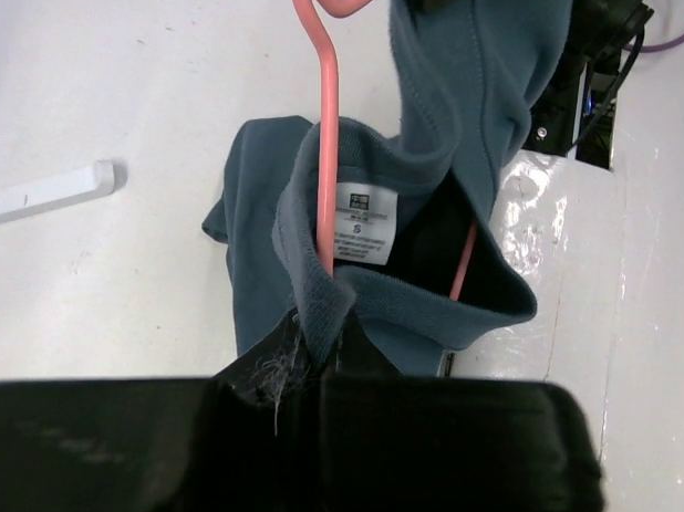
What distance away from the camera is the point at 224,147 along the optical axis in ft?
1.56

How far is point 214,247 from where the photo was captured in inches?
17.86

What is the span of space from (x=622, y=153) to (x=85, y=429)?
1.781 ft

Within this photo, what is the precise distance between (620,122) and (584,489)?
0.54m

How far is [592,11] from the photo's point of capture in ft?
1.12

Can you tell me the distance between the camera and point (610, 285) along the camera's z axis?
1.406ft

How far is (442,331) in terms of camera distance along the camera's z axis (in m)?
0.17

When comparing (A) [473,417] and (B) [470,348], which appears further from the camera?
(B) [470,348]

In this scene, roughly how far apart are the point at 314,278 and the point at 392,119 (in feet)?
1.31

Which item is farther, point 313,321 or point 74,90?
point 74,90

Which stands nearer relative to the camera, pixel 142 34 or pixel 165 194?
pixel 165 194

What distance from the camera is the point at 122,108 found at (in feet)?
1.61

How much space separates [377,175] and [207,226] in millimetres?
326

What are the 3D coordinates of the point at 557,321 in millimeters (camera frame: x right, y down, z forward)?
(211, 64, 423)

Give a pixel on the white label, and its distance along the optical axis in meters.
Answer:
(362, 237), 0.167 meters

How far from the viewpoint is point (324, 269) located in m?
0.11

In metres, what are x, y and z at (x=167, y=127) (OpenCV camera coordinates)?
(-0.194, -0.143, 0.483)

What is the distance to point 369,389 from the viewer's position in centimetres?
3.4
